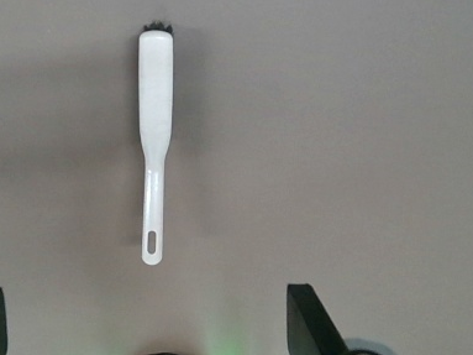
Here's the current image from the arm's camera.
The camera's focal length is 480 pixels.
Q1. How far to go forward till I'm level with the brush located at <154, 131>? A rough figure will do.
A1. Estimated 41 centimeters.

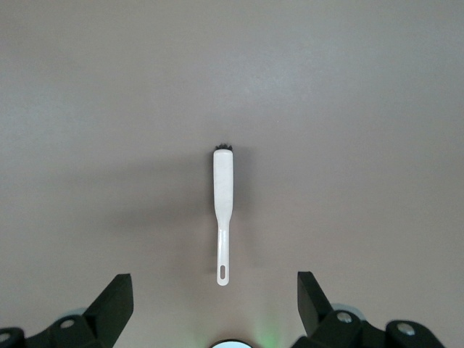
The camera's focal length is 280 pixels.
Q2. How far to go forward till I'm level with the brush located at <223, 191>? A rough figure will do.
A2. Estimated 41 centimeters.

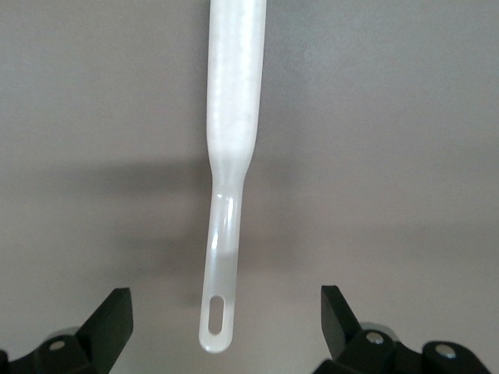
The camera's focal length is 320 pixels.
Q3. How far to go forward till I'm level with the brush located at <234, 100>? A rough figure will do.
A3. Estimated 7 centimeters.

